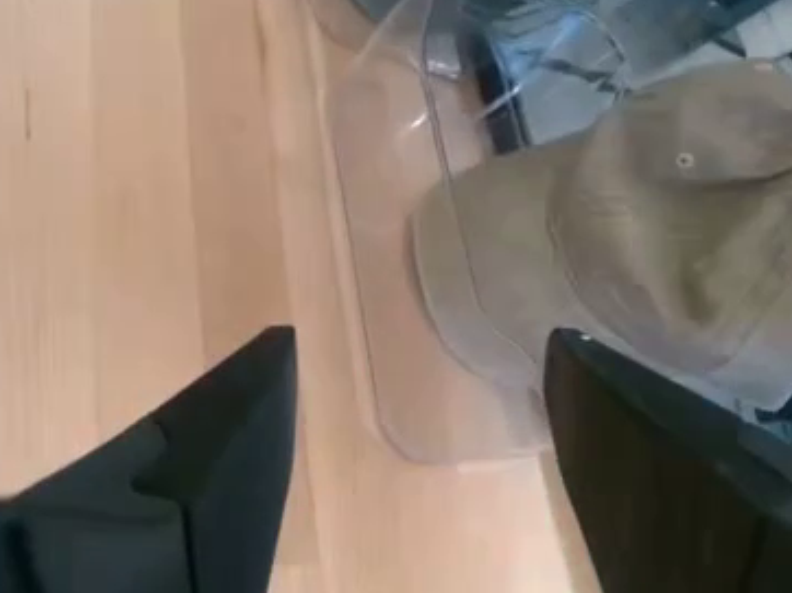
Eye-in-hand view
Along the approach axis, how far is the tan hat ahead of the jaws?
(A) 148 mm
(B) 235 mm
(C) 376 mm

(B) 235 mm

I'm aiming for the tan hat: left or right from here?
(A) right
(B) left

(A) right

